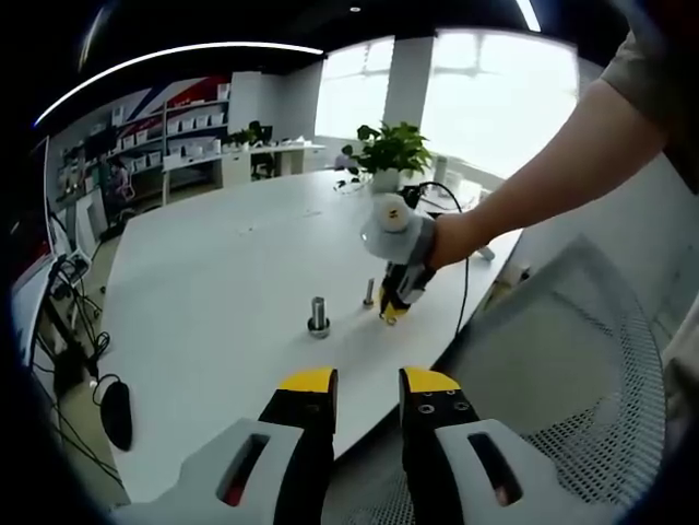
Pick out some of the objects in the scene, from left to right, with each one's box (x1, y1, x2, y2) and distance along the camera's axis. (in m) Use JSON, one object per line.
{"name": "white desk", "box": [100, 172, 520, 502], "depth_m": 0.373}
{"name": "white desk", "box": [162, 143, 325, 206], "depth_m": 2.473}
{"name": "green potted plant", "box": [229, 129, 256, 150], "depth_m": 2.689}
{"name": "metal bolt", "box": [307, 296, 330, 339], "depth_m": 0.334}
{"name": "green potted plant", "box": [348, 121, 430, 192], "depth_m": 0.967}

